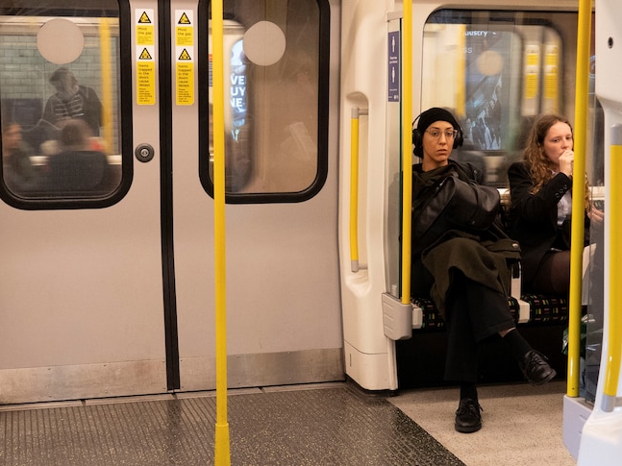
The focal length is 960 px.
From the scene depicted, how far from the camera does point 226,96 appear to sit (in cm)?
465

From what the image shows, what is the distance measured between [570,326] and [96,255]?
2662mm

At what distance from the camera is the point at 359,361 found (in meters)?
4.66

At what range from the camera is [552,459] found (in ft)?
12.2

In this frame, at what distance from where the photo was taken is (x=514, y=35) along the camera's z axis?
16.2ft

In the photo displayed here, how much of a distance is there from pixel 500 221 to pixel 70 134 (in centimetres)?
213

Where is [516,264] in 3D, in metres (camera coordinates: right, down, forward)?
(0.97, 0.15, 4.53)

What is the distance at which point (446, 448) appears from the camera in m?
3.86

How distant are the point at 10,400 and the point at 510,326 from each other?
2.32 metres

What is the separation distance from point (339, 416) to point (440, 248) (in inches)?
34.9

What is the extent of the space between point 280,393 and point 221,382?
181cm

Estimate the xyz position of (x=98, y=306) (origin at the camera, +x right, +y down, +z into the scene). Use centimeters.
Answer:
(-101, 35, 458)

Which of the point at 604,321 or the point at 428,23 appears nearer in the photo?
the point at 604,321

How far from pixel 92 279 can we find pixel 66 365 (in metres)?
0.43

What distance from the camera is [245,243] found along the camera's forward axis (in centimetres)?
476

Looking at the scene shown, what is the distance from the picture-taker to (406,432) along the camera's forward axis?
13.3 feet

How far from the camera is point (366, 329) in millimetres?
4599

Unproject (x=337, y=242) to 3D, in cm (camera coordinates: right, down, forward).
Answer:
(14, 5, 487)

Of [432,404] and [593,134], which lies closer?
[593,134]

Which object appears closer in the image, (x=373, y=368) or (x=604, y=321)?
(x=604, y=321)

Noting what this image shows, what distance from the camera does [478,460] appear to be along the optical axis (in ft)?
12.2
